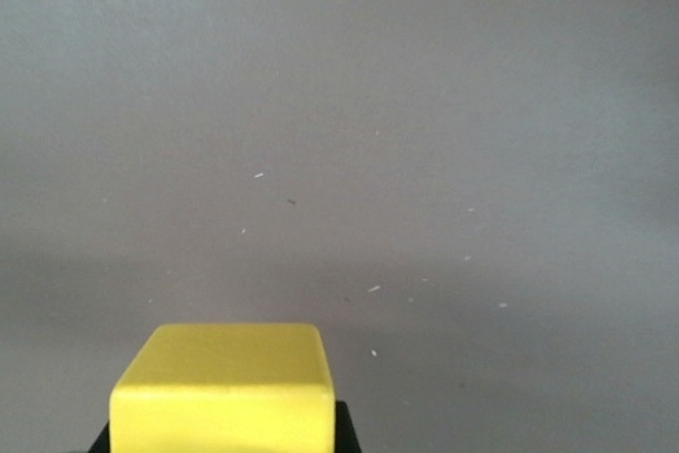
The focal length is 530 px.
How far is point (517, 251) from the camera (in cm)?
29.0
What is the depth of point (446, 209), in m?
0.286
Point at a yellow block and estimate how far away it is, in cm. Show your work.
Location: (221, 407)
Edge pixels: (111, 444), (332, 444)
Apparent span = 332 - 111 = 221 px
Real span ~ 5.3 cm
Distance from the camera = focal length * real span / apparent span = 530 * 5.3 / 221 = 12.7 cm
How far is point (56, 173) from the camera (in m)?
0.287
